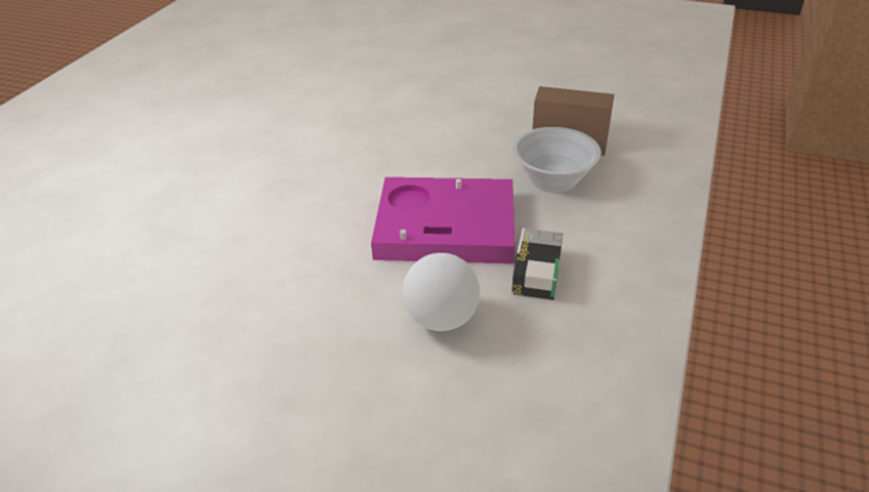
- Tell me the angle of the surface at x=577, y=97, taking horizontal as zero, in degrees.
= 0
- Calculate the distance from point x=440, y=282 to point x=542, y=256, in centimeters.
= 12.2
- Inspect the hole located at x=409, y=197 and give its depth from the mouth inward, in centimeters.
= 0.7
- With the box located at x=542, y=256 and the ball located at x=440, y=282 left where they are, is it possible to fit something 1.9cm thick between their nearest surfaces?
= yep
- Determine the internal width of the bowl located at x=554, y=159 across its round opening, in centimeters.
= 8.5
